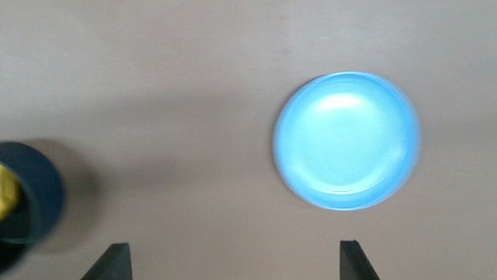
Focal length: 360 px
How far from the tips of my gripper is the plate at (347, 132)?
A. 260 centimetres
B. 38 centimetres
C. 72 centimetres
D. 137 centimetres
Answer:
B.
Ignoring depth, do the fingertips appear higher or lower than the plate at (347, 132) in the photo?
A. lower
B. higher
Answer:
A.
